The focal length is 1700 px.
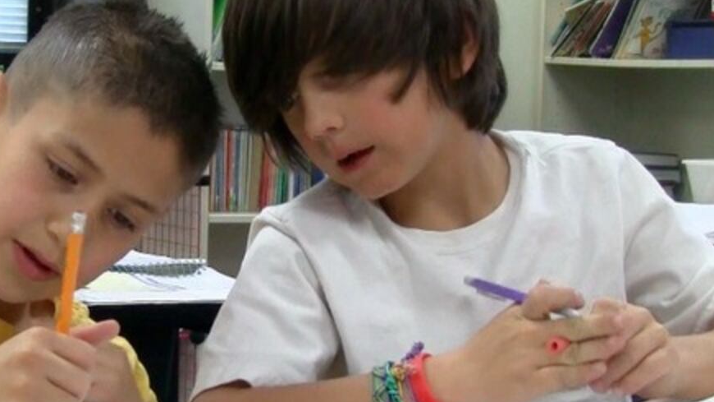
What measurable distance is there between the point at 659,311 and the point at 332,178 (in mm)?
310

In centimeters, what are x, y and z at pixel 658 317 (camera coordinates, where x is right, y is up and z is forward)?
(26, -10, 148)

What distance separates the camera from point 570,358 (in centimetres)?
117

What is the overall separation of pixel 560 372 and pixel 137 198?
316 millimetres

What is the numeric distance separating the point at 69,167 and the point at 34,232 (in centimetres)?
5

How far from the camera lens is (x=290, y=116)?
1.34 metres

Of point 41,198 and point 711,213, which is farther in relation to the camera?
point 711,213

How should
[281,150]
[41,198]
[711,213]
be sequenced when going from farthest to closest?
1. [711,213]
2. [281,150]
3. [41,198]

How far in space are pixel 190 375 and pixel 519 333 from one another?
1068 mm

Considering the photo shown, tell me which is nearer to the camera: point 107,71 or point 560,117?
point 107,71

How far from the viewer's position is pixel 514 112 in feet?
16.4

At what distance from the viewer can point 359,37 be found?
131cm

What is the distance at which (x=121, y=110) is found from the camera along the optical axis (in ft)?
3.93

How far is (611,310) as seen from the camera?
117cm

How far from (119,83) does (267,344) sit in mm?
248

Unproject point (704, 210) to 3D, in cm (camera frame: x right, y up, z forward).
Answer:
(67, -2, 332)

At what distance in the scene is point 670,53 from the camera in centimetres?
459

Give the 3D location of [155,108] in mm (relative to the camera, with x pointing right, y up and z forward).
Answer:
(-144, 66, 1211)

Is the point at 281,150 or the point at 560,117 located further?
the point at 560,117

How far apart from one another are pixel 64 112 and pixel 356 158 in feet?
0.79

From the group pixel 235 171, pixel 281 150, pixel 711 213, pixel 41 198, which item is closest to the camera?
pixel 41 198

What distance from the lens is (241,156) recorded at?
4.59m

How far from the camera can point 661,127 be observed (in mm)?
4938
